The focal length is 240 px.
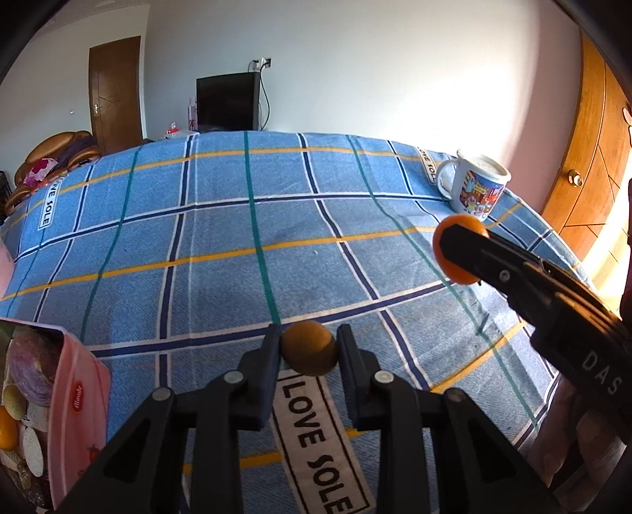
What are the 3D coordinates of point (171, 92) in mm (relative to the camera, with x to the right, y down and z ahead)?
(-1638, -2122, 1932)

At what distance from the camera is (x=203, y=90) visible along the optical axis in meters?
1.347

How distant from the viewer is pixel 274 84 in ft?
3.955

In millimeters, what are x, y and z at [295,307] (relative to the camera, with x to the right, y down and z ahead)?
(-10, 26, 168)

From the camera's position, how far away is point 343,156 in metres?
0.313

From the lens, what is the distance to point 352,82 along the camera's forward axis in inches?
37.35

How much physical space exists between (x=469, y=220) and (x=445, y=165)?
0.282 meters

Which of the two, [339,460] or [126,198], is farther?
[126,198]

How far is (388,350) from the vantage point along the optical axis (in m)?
0.150

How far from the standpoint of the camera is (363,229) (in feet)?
0.809

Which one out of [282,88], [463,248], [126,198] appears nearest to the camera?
[463,248]

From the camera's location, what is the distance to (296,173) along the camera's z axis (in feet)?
0.943

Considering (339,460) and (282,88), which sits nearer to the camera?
(339,460)

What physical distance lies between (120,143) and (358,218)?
14.460 feet

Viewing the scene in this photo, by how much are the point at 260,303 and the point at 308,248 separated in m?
0.072

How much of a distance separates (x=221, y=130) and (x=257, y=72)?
0.571 m

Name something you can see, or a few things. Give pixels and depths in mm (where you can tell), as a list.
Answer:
- wooden door (593, 158)
- orange fruit (7, 433)
- pink tin (75, 395)
- small brown round fruit (309, 353): 103 mm
- blue checked cloth (237, 237): 216 mm

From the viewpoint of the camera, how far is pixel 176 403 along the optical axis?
2.53 inches
